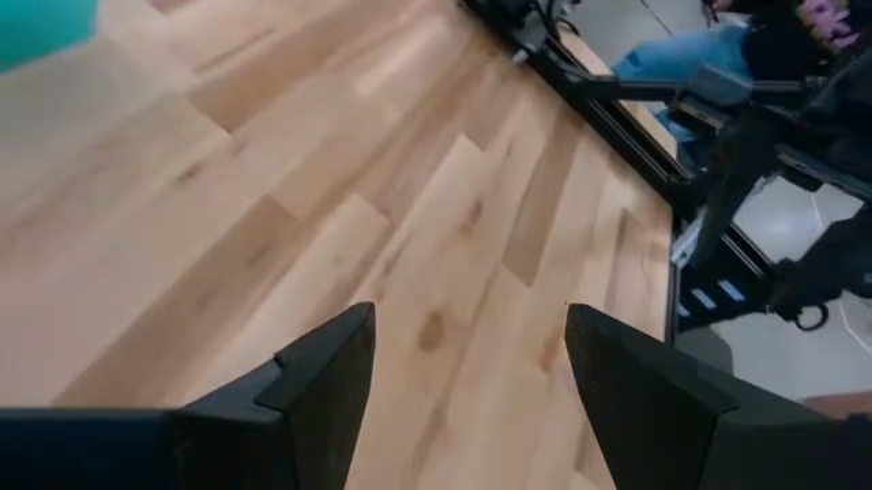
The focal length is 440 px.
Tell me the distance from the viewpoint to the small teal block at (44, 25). Roughly 23.6 cm.
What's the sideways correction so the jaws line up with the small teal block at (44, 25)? Left: 22.4 cm.
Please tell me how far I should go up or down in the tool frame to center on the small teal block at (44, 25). Up: 8.8 cm.
